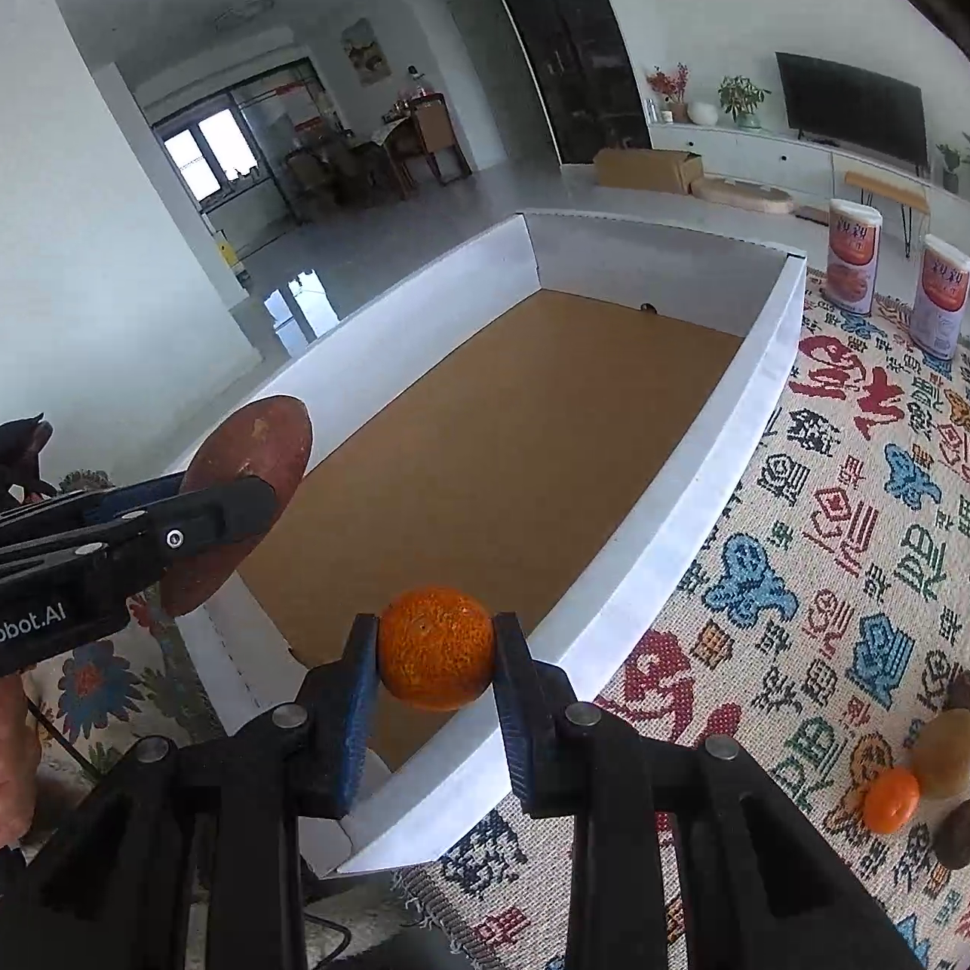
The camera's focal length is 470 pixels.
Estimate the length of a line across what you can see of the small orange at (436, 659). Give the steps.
Actual span ≈ 3.1 cm
Opposite edges: (436, 587), (436, 710)
Span in pixels = 710 − 587 = 123 px
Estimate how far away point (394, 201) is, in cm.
355.7
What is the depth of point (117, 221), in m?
1.205
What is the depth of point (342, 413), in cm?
40.5
